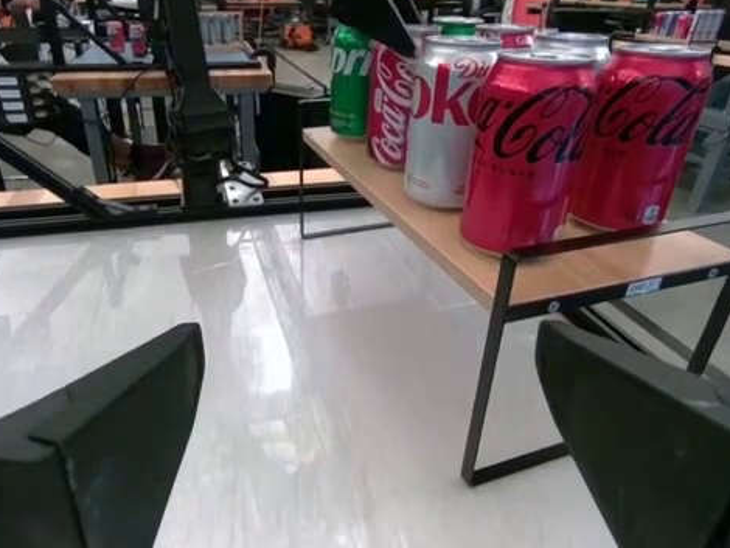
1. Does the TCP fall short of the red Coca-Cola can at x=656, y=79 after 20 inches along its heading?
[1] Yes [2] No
[2]
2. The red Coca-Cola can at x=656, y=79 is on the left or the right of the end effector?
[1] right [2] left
[1]
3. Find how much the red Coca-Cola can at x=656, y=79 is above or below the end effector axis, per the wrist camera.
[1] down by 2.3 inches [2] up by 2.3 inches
[2]
